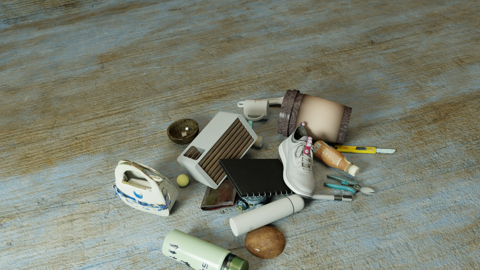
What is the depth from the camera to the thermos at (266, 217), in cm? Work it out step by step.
Edges: (230, 228), (303, 199)
Real size across the view ~ 22.3 cm
Apparent size = sqrt((303 - 230)**2 + (228 - 199)**2) = 79 px
Focal length ~ 340 px
Distance from the camera = focal length * real size / apparent size = 340 * 22.3 / 79 = 96.0 cm
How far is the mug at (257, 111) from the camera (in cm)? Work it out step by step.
Edges: (243, 110), (269, 110)
Real size across the view ~ 10.0 cm
Apparent size = 269 - 243 = 26 px
Distance from the camera = focal length * real size / apparent size = 340 * 10.0 / 26 = 130.8 cm
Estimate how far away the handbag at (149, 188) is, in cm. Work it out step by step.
Edges: (114, 170), (176, 200)
Real size across the view ~ 20.6 cm
Apparent size = sqrt((176 - 114)**2 + (200 - 170)**2) = 69 px
Distance from the camera = focal length * real size / apparent size = 340 * 20.6 / 69 = 101.5 cm
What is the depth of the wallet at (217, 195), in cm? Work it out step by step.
Edges: (204, 195), (236, 195)
Real size across the view ~ 10.2 cm
Apparent size = 236 - 204 = 32 px
Distance from the camera = focal length * real size / apparent size = 340 * 10.2 / 32 = 108.4 cm
